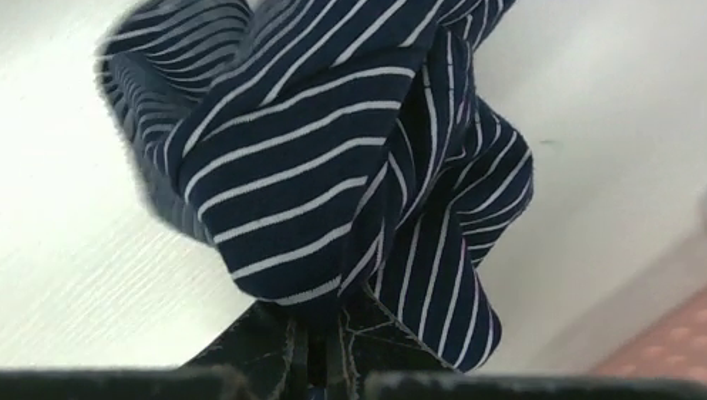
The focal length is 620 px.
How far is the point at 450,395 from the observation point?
1.35 inches

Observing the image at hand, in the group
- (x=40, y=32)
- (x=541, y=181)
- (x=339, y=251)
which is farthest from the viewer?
(x=541, y=181)

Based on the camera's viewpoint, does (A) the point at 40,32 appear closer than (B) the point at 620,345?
Yes

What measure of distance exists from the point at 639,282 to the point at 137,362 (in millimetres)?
243

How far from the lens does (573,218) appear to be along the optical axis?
0.30 metres

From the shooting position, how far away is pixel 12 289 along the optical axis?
10.74 inches

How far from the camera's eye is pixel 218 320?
11.22 inches

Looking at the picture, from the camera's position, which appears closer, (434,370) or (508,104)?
(434,370)

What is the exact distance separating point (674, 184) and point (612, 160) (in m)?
0.03

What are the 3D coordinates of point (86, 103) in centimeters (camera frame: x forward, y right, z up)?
(26.9, -12.0, 4.3)

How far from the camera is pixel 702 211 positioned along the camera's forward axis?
12.06 inches

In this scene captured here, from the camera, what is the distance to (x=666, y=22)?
0.30 metres

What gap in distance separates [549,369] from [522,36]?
0.527 ft

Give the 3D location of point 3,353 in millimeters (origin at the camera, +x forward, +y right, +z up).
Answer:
(275, -161, -71)

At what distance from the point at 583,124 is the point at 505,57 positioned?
50 mm

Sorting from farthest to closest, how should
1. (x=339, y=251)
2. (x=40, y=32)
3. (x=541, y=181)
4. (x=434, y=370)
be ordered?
(x=541, y=181) > (x=40, y=32) > (x=339, y=251) > (x=434, y=370)

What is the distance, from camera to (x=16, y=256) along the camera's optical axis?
272 millimetres

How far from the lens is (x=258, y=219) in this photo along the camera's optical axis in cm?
10.7

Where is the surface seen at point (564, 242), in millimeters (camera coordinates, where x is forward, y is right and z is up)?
(300, 101, -20)

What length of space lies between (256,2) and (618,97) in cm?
17.5

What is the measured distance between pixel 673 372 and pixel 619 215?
0.07m

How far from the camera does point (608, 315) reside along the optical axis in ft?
1.00

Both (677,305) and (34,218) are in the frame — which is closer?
(34,218)
